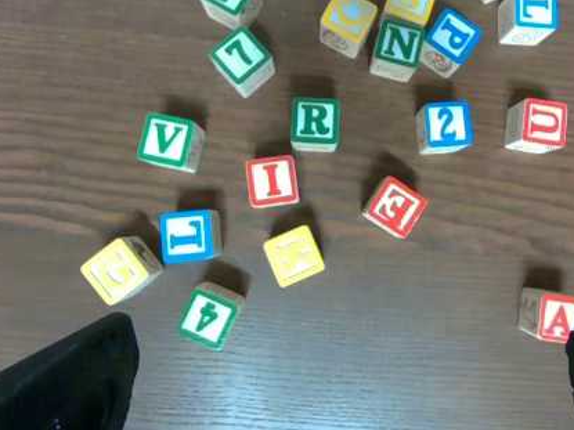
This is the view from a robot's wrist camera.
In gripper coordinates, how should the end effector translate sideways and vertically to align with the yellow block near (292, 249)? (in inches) 1.4 left / 3.5 down
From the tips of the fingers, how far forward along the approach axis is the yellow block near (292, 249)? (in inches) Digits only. 6.3
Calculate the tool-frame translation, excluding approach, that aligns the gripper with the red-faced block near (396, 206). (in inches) 1.2 right / 2.7 down
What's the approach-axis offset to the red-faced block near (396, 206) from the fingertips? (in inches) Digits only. 7.1
